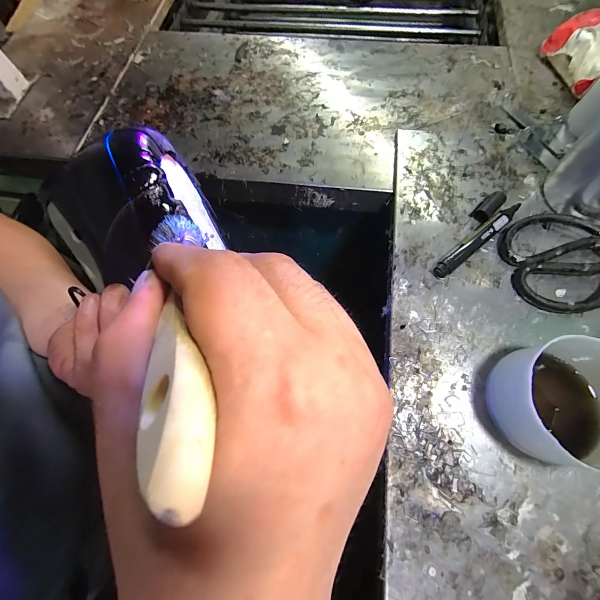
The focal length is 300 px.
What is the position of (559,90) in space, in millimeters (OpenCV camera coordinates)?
(354, -287, 405)

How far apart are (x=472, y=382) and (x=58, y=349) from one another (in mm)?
348

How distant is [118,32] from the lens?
51.1cm

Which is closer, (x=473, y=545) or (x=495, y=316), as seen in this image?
(x=473, y=545)

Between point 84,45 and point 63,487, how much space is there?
0.654 metres

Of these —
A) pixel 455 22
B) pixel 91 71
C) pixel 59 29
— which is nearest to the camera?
pixel 91 71

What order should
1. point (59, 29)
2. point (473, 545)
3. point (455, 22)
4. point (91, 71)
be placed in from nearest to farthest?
point (473, 545) → point (91, 71) → point (59, 29) → point (455, 22)

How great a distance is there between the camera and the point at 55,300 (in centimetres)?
26.9

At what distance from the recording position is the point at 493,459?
24.8cm

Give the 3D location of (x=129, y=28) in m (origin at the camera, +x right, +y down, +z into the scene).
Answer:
(-0.295, -0.472, 0.515)

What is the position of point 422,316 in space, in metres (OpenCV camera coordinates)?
(0.121, 0.017, 0.294)

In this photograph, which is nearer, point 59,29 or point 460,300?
point 460,300

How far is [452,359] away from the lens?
28.0 cm

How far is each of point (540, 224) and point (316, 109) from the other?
31.3 centimetres

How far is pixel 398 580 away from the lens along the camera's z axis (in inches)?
8.86

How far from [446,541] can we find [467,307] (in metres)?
0.198

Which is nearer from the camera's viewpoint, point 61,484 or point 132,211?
point 132,211

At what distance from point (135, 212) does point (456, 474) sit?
30.2 centimetres

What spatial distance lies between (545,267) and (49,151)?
2.045ft

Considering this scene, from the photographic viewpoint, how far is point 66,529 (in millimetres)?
239

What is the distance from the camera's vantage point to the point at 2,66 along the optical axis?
0.421 m

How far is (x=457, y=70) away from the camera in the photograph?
43.4 cm

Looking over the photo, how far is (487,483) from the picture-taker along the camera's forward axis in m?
0.242
